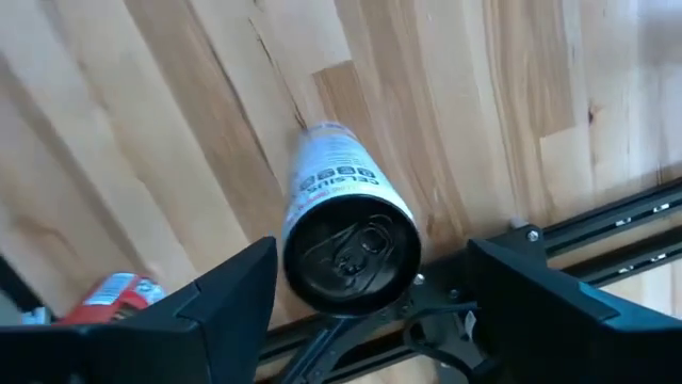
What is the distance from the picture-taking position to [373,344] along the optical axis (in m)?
0.339

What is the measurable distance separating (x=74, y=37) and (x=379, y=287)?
260 mm

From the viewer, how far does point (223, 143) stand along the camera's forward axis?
0.876 feet

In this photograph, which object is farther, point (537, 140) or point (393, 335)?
point (393, 335)

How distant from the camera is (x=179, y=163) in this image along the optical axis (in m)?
0.269

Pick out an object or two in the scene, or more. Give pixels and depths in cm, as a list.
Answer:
- tall white can (346, 228): 13.3 cm

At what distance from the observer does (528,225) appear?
30.5 cm

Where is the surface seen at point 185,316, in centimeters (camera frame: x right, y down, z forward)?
(-2.8, 2.1, 5.9)

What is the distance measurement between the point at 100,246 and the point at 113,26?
0.569 ft

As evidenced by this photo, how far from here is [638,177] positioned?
324 mm

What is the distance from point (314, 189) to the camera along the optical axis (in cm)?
13.9

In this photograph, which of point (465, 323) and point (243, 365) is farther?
point (465, 323)

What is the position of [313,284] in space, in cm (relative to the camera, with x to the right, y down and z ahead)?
(-1.3, 3.6, 13.6)

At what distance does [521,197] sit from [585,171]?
0.063 metres

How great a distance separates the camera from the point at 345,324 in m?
0.315

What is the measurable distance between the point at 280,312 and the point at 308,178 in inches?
8.54

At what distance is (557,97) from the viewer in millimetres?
286

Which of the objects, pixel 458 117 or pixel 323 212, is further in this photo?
pixel 458 117
